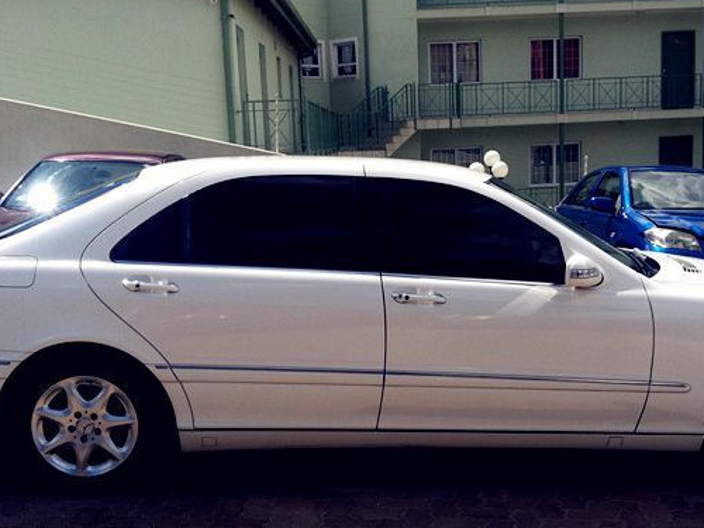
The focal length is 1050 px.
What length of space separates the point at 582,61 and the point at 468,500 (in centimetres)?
2725

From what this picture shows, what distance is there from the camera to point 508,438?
499 centimetres

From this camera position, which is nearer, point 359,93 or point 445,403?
point 445,403

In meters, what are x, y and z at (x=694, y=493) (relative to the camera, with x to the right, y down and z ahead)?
(1.70, 1.14, 5.10)

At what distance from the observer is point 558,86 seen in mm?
30166

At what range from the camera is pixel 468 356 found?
4899 mm

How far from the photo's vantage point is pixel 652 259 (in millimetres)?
5575

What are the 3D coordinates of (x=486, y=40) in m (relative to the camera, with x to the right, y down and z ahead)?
(3.89, -6.45, 30.51)

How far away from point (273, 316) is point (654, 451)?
207 cm

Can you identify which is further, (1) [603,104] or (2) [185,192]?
(1) [603,104]

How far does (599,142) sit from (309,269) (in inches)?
1070

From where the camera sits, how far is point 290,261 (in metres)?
5.02

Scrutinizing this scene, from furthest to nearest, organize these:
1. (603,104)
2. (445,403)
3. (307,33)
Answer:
(603,104), (307,33), (445,403)

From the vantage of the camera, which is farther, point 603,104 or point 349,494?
point 603,104

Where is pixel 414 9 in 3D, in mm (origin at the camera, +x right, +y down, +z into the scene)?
(1751, -7068, 29489)

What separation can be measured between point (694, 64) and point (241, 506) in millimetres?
28670

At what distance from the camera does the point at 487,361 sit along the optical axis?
16.1ft

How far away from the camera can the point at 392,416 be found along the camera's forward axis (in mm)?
4950

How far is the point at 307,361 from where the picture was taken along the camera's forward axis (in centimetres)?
489

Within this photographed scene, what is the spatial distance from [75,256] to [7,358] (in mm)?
558

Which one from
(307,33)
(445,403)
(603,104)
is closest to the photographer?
(445,403)

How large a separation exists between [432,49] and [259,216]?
26.3m

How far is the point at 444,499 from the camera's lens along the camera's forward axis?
5.02 meters
